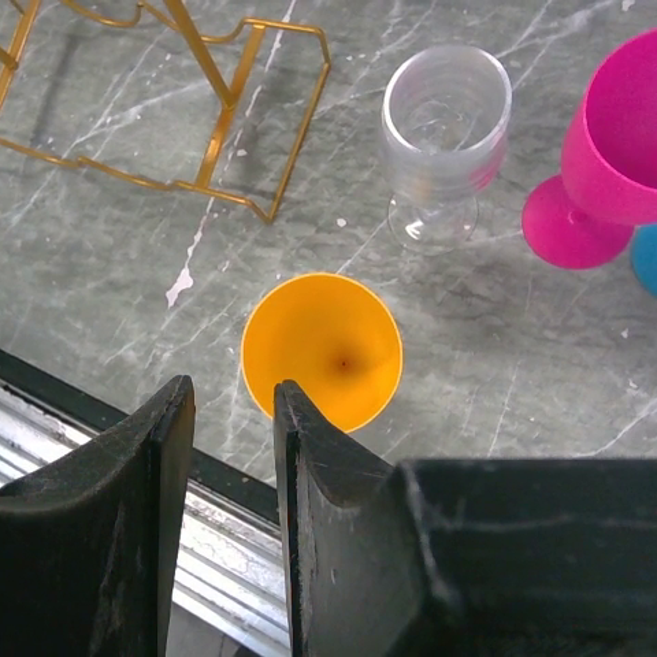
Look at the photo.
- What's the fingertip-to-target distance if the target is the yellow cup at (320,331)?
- ~8.0 in.
